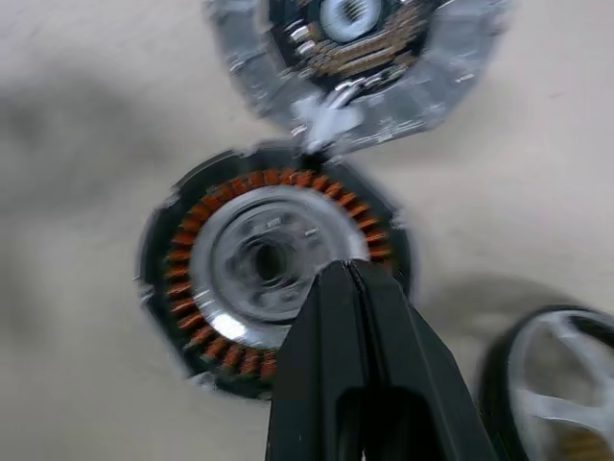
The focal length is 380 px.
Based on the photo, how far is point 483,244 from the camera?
16.2cm

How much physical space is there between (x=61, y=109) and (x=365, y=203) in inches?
6.33

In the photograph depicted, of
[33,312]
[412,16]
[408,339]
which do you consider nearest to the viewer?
[408,339]

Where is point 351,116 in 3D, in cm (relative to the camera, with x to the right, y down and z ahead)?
(1.7, -4.1, 13.6)

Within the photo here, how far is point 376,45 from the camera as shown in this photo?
0.126m

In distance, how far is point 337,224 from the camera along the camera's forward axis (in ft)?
0.454

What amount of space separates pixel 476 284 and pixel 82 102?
207 mm

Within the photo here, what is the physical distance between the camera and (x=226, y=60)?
13.4 centimetres

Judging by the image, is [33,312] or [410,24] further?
[33,312]

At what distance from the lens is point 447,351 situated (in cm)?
6.6

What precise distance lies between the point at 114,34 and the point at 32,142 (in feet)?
0.266

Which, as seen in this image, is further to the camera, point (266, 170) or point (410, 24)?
point (266, 170)

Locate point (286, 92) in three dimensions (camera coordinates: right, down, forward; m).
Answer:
(-0.006, -0.050, 0.138)

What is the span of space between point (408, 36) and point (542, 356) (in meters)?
0.123

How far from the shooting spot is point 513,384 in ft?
0.361

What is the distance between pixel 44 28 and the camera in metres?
0.215

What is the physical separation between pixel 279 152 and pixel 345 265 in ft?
0.239

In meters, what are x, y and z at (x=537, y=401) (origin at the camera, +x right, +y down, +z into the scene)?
(0.068, 0.050, 0.109)

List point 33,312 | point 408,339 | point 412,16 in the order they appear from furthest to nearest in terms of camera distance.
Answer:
point 33,312 > point 412,16 > point 408,339

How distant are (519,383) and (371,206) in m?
0.073

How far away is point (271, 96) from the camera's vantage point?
0.139 m

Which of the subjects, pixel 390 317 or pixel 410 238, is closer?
pixel 390 317

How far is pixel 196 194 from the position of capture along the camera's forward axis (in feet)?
0.475
